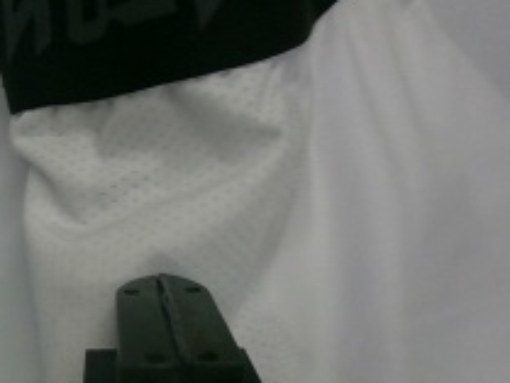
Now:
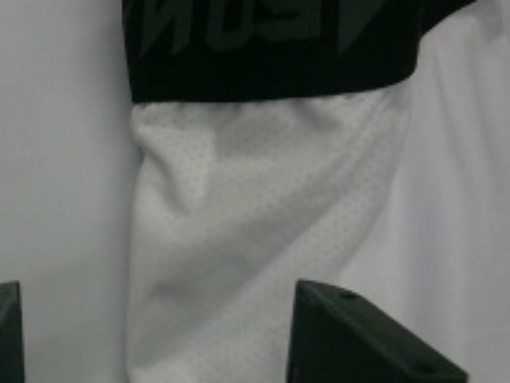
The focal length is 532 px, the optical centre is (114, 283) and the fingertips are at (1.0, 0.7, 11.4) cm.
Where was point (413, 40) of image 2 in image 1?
[294, 4]
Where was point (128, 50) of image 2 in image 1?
out of view
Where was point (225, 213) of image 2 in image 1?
[123, 215]
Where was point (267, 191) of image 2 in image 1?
[162, 186]
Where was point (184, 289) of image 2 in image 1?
[93, 303]
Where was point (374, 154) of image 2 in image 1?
[275, 135]
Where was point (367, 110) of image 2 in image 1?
[252, 88]
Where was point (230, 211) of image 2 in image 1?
[127, 212]
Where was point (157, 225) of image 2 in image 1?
[53, 239]
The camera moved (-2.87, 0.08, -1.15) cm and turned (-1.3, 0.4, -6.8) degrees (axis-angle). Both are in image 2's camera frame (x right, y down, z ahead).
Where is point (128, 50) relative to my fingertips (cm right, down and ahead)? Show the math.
In image 1: out of view, so can't triangulate
Estimated depth ≈ 13.7 cm
Right of the camera = (x - centre x) * depth / focal length = (128 - 114) * 13.7 / 532 = 0.4 cm
Down from the camera = (y - centre y) * depth / focal length = (50 - 283) * 13.7 / 532 = -6.0 cm
From the fingertips = (right, down, depth) - fingertips = (0.4, -6.0, 13.7) - (1.0, 0.7, 11.4) = (-0.6, -6.7, 2.3) cm
Between the fingers? no
